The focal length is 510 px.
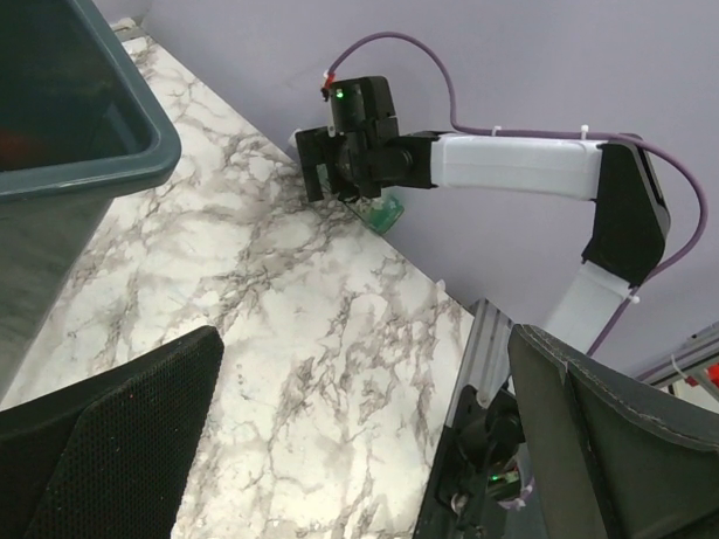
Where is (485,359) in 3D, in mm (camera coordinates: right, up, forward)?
(211, -150, 832)

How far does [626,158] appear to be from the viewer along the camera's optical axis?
17.23 inches

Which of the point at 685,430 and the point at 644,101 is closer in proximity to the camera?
the point at 685,430

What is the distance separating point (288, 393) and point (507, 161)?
35.2 centimetres

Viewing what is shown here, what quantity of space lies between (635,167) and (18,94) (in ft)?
1.49

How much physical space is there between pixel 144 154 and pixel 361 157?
1.366ft

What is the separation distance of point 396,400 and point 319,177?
1.124 ft

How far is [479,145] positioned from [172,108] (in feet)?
1.53

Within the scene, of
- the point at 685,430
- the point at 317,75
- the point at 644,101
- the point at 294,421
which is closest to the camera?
the point at 685,430

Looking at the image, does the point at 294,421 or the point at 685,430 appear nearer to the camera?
the point at 685,430

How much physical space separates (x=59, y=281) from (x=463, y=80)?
0.63 metres

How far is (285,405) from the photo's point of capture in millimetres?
577

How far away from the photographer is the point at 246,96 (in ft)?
2.84

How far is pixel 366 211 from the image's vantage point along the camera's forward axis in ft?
2.74

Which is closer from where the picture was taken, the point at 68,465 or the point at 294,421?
the point at 68,465

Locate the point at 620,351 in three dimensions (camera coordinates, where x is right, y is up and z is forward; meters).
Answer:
(0.469, -0.147, 0.882)

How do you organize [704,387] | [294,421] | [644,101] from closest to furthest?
1. [294,421]
2. [644,101]
3. [704,387]

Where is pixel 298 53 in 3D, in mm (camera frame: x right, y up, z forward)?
(-94, 336, 794)

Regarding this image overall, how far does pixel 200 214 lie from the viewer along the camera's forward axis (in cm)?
66.5

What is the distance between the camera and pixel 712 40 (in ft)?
1.97

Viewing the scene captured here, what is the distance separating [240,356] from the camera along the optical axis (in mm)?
582

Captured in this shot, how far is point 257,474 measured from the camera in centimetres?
51.4

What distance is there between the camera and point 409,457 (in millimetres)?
631
